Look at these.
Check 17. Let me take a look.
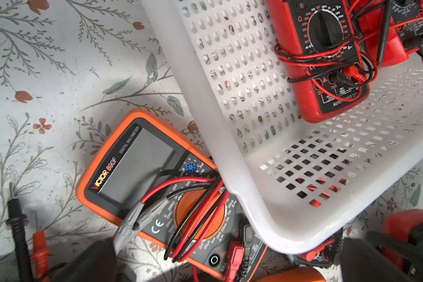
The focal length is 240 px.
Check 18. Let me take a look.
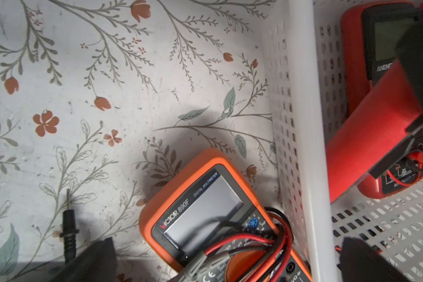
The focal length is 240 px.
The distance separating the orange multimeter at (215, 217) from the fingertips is 0.092 m.
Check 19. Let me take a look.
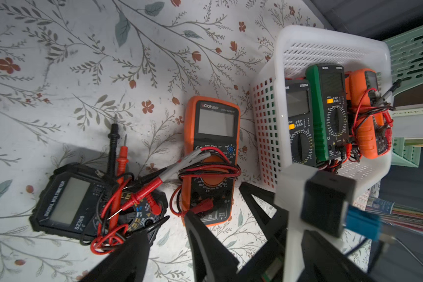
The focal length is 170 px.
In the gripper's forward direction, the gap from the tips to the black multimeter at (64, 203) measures 0.060 m.
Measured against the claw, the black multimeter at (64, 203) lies left.
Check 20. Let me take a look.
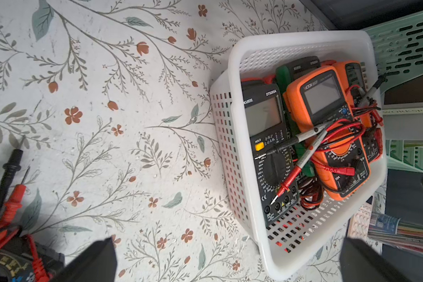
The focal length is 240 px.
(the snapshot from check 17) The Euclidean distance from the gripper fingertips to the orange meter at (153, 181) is 0.111 m.
